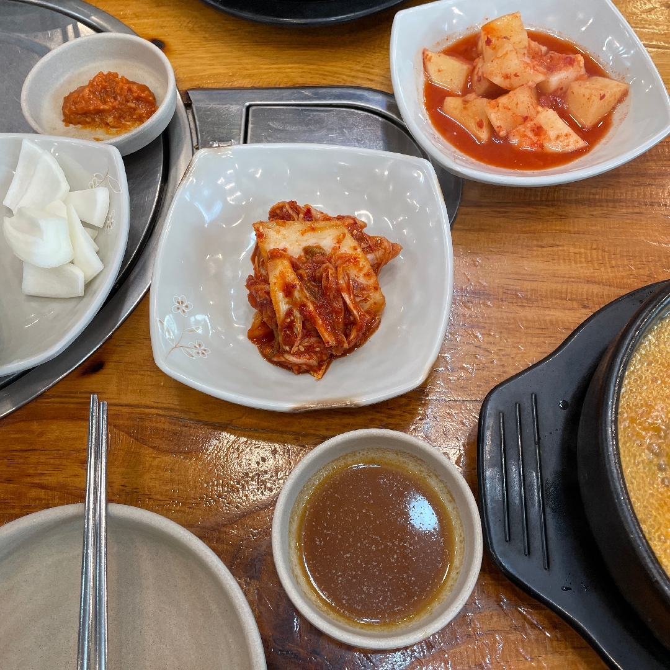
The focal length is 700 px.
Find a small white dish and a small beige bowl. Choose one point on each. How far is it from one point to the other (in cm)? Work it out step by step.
Small white dish: pixel (225, 267), depth: about 36.5 cm
Small beige bowl: pixel (443, 477), depth: about 29.8 cm
Difference across the image: about 14.0 cm
Depth difference = 36.5 - 29.8 = 6.7 cm
Distance = sqrt(difference across the image^2 + depth difference^2) = sqrt(14.0^2 + 6.7^2) = 15.5 cm
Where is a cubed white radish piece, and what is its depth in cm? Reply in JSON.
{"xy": [546, 134], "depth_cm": 37.7}
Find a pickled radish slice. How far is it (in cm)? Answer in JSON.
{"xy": [82, 247], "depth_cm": 33.6}
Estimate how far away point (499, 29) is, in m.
0.39
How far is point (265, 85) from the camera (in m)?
0.41
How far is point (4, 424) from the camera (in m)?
0.34
